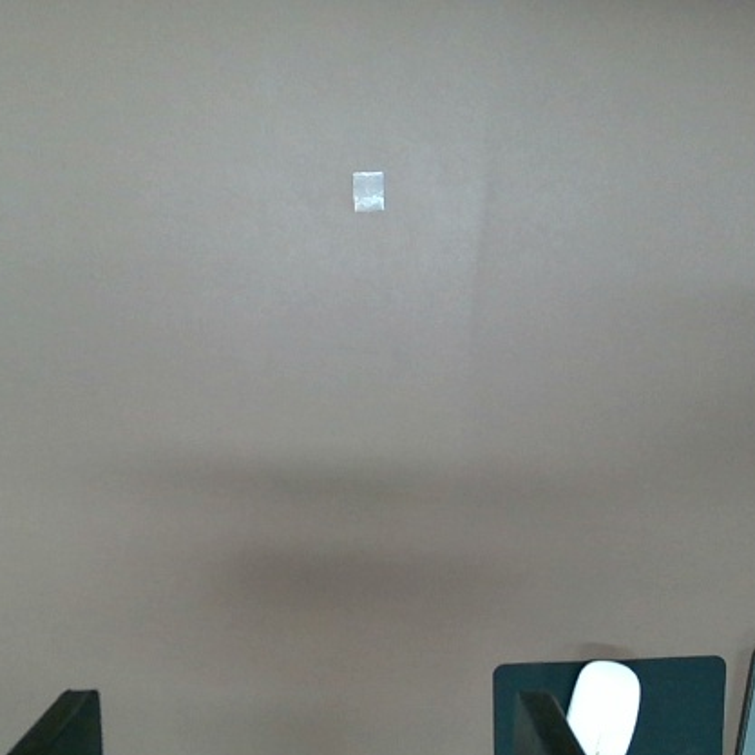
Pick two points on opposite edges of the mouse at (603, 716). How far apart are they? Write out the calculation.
Actual size ≈ 6.2 cm
Opposite edges: (568, 705), (634, 726)
Size in the image = √((634 - 568)² + (726 - 705)²) = 69 px
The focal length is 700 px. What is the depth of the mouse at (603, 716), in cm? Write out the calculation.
Depth = focal length · actual size / size in the image = 700 · 6.2 / 69 = 62.9 cm
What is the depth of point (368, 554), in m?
0.608
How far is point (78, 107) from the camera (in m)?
0.548
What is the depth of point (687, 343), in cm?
56.7
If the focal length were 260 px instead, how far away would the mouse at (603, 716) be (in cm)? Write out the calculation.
Depth = focal length · actual size / size in the image = 260 · 6.2 / 69 = 23.4 cm
